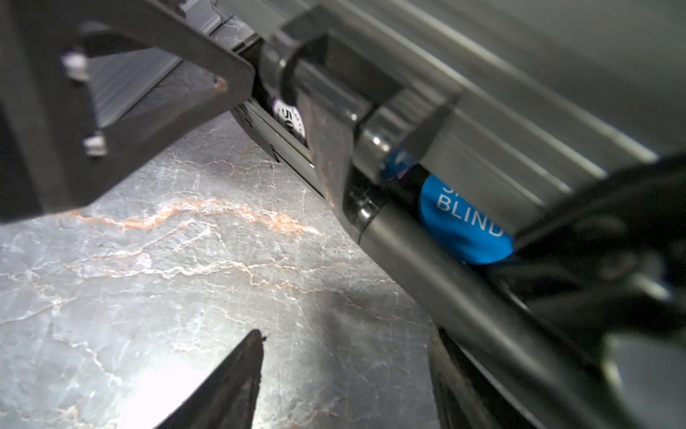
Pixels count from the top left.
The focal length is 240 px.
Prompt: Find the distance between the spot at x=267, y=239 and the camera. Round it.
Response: 14 cm

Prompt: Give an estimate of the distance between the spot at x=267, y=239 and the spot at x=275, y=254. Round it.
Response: 1 cm

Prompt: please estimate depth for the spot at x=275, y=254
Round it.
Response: 14 cm

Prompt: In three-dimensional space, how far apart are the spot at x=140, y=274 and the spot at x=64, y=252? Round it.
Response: 5 cm

